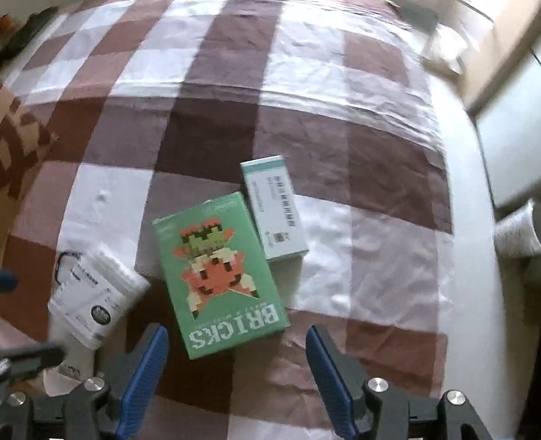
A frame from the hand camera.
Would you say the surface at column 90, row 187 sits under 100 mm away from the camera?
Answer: No.
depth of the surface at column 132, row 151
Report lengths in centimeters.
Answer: Around 27.5 cm.
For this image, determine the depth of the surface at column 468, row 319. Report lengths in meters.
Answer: Around 0.230 m.
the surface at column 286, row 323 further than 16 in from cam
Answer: No.
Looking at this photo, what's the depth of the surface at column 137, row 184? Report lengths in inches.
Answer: Around 10.3 in.
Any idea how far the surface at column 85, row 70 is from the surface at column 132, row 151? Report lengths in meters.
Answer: Around 0.216 m.
